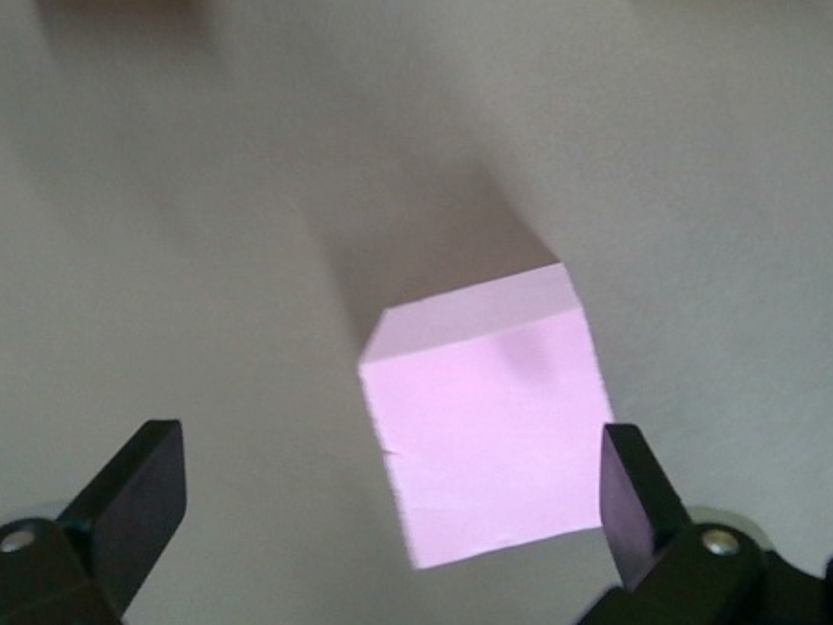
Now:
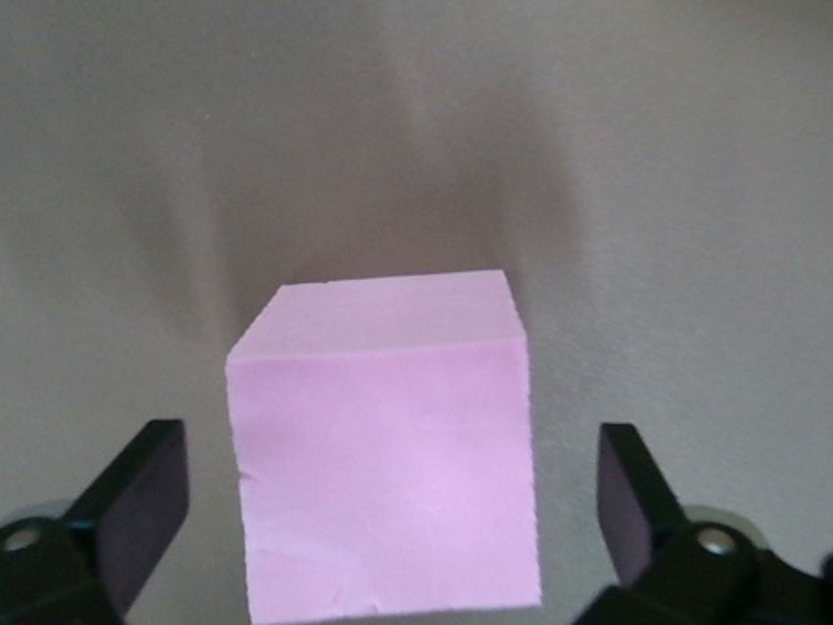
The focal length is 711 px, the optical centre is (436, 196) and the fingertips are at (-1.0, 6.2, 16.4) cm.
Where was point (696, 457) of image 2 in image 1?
[762, 390]
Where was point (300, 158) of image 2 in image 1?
[381, 205]
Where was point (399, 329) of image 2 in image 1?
[484, 320]
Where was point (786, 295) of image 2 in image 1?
[809, 237]
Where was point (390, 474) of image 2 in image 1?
[500, 427]
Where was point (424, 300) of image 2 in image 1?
[501, 296]
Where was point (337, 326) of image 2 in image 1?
[437, 326]
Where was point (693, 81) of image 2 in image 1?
[686, 76]
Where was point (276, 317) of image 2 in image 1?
[388, 331]
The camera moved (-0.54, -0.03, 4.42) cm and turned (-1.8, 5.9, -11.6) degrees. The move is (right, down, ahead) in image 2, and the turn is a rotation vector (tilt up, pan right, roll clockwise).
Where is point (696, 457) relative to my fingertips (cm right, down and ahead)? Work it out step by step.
Match in image 1: (762, 390)
Lens distortion: small
With the camera's turn undone = (762, 390) rotated by (1.8, -5.9, 11.6) degrees = (634, 411)
Shift in x = 634 - 696 = -62 px
Pixels from centre = 634 - 436 = 198 px
Depth = (focal length · move right - pixels from centre · move ahead) / shift = (711 · (-0.54) - 198 · 4.42) / (-62) = (-383.94 - 875.16) / (-62) = -1259.1 / (-62) = 20.3 cm
Right of the camera = (x - centre x) · depth / focal length = (696 - 436) · 20.3 / 711 = 7.4 cm
Down from the camera = (y - centre y) · depth / focal length = (457 - 196) · 20.3 / 711 = 7.5 cm
From the fingertips = (right, down, depth) - fingertips = (7.4, 7.5, 20.3) - (-1.0, 6.2, 16.4) = (8.4, 1.3, 3.9) cm
If I closed now, would that point be between the fingertips? no
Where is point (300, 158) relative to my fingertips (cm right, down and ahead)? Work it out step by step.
Match in image 1: (381, 205)
Lens distortion: small
With the camera's turn undone = (381, 205) rotated by (1.8, -5.9, 11.6) degrees = (309, 164)
Shift in x = 309 - 300 = 9 px, too small to triangulate
Estimated depth ≈ 19.5 cm
Right of the camera = (x - centre x) · depth / focal length = (300 - 436) · 19.5 / 711 = -3.7 cm
Down from the camera = (y - centre y) · depth / focal length = (158 - 196) · 19.5 / 711 = -1.0 cm
From the fingertips = (right, down, depth) - fingertips = (-3.7, -1.0, 19.5) - (-1.0, 6.2, 16.4) = (-2.7, -7.2, 3.1) cm
If I closed now, would that point be between the fingertips? no
